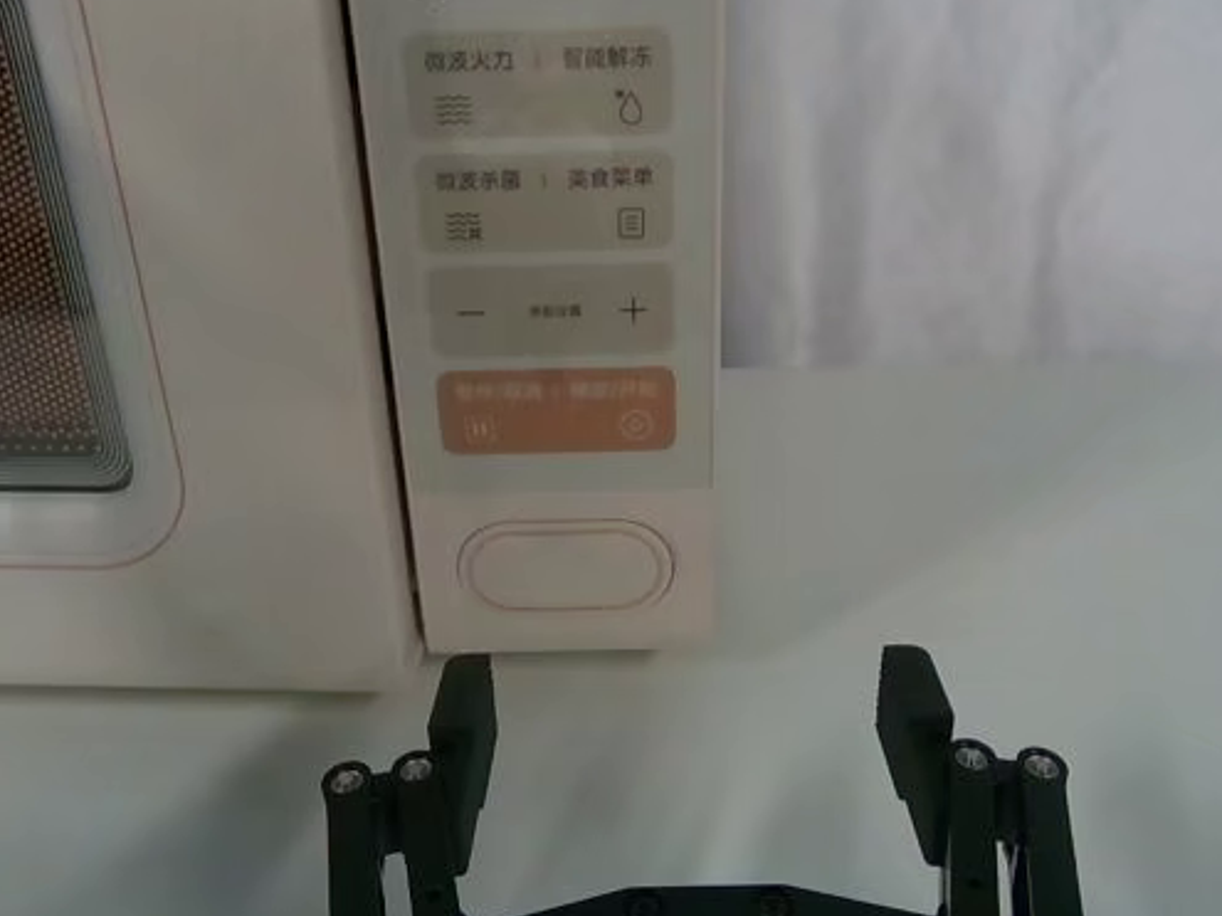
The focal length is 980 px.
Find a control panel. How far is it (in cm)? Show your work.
Pixel: (556, 203)
Opposite edges: (375, 205), (718, 200)
Apparent size = sqrt((718 - 375)^2 + (205 - 200)^2) = 343 px
Physical size: about 7.9 cm
Distance = focal length * physical size / apparent size = 980 * 7.9 / 343 = 22.6 cm
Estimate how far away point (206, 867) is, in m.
0.224
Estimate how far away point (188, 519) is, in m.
0.258
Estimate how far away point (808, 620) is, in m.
0.306
